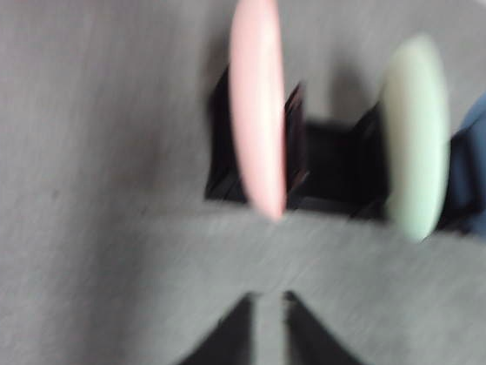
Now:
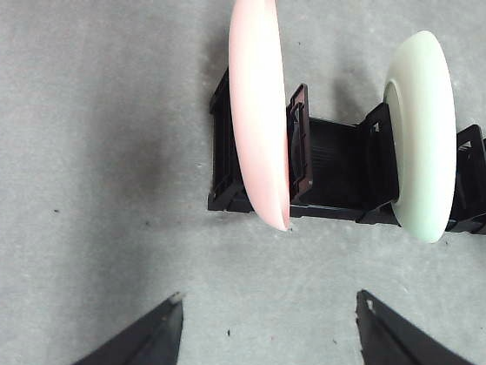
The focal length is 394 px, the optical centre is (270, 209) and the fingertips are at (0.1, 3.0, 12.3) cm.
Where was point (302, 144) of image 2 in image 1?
[298, 139]
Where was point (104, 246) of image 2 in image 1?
[101, 229]
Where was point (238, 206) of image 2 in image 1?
[235, 196]
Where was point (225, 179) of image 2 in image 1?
[222, 170]
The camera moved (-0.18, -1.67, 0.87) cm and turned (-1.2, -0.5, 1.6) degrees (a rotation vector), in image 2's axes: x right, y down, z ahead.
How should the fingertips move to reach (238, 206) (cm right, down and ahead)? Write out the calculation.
In image 1: (235, 196)
Lens distortion: small
Corrected for the turn = (235, 196) rotated by (1.2, 0.5, -1.6) degrees = (238, 189)
Disparity in y = 189 - 206 = -17 px
Pixels from centre = 189 - 209 = -20 px
Depth = (focal length · move down - pixels from centre · move ahead) / disparity = (394 · (-1.67) - (-20) · 0.87) / (-17) = (-657.98 - (-17.4)) / (-17) = -640.58 / (-17) = 37.7 cm
Right of the camera = (x - centre x) · depth / focal length = (238 - 270) · 37.7 / 394 = -3.1 cm
Down from the camera = (y - centre y) · depth / focal length = (206 - 209) · 37.7 / 394 = -0.3 cm
Offset = (right, down, depth) - fingertips = (-3.1, -0.3, 37.7) - (0.1, 3.0, 12.3) = (-3.2, -3.3, 25.4) cm
If I closed now, would that point be between the fingertips? no
